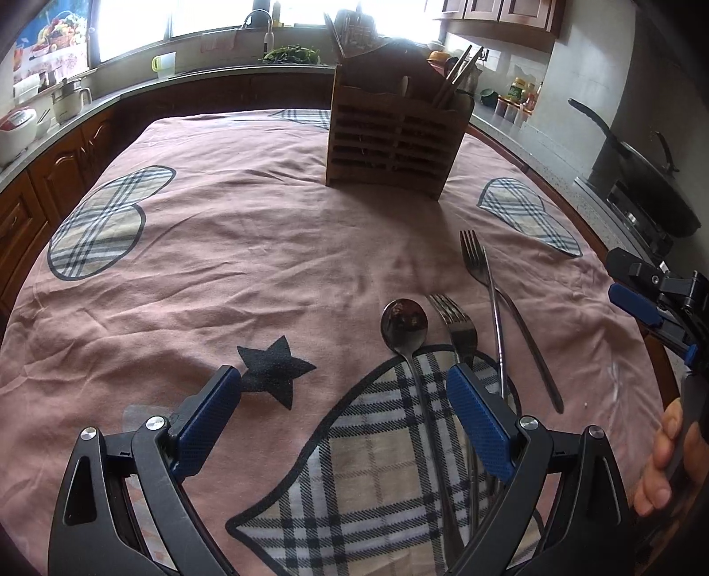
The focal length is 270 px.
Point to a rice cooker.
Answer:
[16,133]

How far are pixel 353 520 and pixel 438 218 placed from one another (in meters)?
0.28

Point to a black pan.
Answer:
[647, 177]

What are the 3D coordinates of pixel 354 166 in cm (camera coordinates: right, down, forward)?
(1.5, -13.5, 27.7)

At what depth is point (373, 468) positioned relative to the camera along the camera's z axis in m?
0.12

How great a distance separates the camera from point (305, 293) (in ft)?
0.62

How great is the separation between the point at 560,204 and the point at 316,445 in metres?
0.59

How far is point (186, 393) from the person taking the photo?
129mm

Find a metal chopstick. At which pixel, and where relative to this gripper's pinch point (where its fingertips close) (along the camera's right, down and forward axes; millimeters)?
[496, 319], offset (125, -12, 63)

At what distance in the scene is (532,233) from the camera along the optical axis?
0.979ft

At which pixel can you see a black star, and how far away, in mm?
(275,370), 148 mm

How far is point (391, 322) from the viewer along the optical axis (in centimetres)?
17.1

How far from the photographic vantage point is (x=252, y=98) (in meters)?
1.00

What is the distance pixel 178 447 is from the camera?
6.0 centimetres

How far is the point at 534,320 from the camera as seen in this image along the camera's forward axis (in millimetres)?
198

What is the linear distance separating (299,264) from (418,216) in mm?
142

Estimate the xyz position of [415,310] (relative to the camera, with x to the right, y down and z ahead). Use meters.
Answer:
(0.049, 0.013, 0.176)

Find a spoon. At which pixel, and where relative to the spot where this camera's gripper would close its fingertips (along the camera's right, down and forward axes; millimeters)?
(404, 324), offset (41, -13, 42)

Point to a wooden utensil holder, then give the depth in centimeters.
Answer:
(395, 138), 24.9 centimeters

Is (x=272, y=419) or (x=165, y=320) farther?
(x=165, y=320)

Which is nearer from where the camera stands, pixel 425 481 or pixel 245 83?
pixel 425 481

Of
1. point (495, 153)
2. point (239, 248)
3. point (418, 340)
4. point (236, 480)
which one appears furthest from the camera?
point (495, 153)

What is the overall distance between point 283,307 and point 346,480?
0.11 meters
